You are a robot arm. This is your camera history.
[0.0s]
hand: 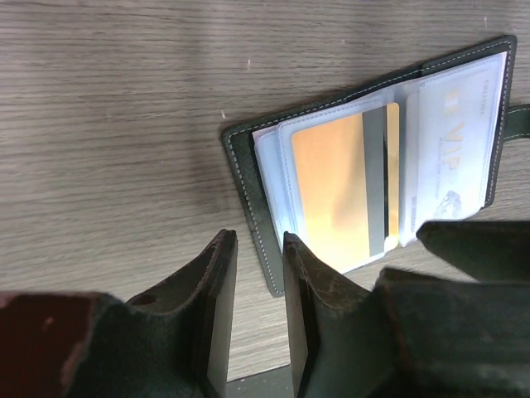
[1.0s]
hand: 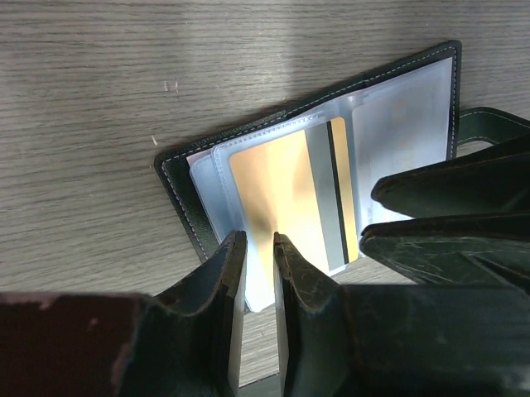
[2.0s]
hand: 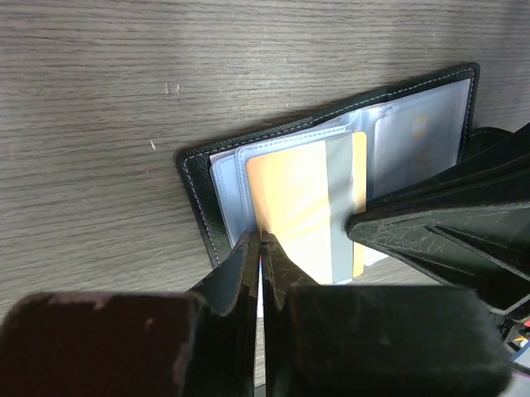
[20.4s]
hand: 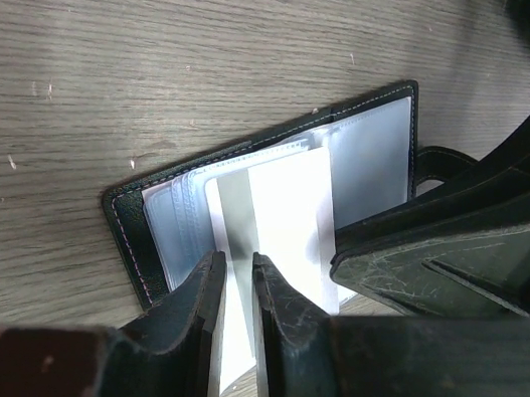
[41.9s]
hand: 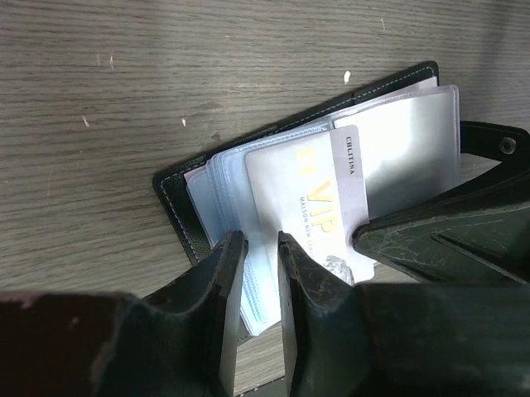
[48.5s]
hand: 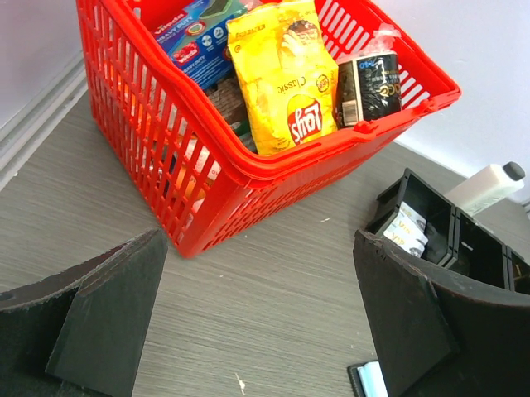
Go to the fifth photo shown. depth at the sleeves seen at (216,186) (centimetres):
13.8
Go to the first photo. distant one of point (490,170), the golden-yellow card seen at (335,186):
point (490,170)
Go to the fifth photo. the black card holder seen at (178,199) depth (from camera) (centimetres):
13.6
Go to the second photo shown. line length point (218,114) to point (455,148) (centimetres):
14.1
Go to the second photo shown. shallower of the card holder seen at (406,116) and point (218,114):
point (218,114)
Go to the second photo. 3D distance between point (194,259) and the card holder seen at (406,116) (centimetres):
12.6
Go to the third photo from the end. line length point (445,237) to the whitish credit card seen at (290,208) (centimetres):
6.0
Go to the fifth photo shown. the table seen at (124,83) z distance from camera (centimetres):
11.4
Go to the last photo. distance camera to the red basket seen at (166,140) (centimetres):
29.5
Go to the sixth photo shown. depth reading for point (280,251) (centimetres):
47.6
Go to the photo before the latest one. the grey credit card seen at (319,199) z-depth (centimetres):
15.7
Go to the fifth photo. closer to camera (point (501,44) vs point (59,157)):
point (59,157)
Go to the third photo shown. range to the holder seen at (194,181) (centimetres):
13.1
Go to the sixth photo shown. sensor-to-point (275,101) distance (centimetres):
40.0
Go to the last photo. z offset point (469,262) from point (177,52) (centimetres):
28.5
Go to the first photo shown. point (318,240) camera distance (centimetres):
17.0
